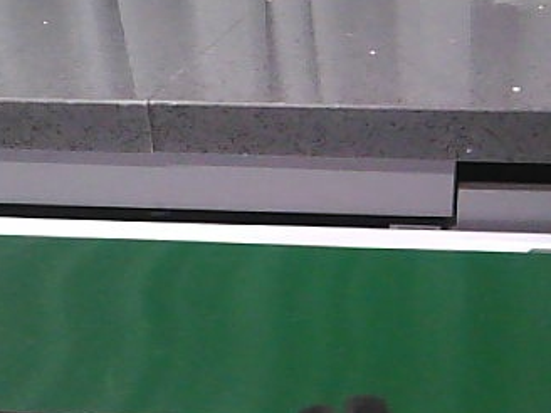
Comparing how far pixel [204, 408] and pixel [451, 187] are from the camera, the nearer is pixel [204, 408].
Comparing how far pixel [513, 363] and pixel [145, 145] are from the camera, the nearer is pixel [513, 363].
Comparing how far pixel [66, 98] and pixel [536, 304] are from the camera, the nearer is pixel [536, 304].
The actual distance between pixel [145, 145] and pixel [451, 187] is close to 22.4 centimeters.
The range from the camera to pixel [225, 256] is 42.8 centimeters.
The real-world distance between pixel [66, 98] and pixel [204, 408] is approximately 36.4 centimeters.
